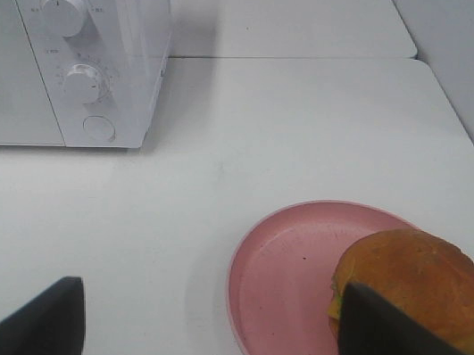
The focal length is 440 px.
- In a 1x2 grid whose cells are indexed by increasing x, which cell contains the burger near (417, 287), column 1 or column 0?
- column 1
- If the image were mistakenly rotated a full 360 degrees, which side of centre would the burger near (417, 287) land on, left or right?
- right
